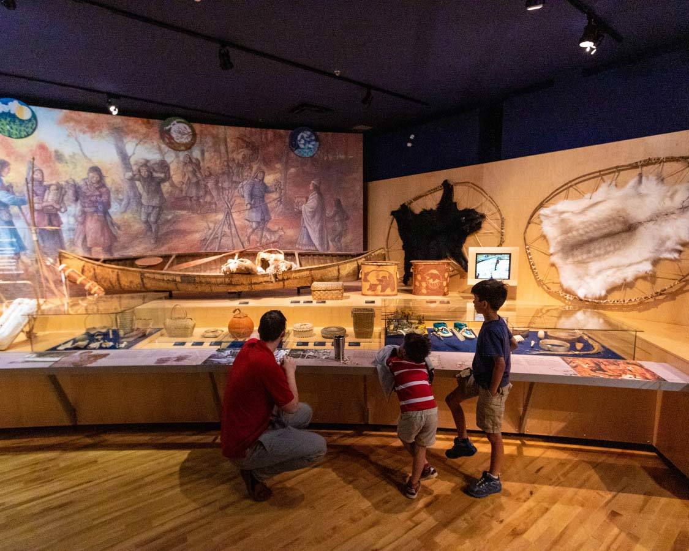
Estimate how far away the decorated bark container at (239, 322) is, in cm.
403.5
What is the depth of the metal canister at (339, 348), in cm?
328.3
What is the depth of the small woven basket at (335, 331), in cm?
401.6
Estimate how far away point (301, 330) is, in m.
3.965
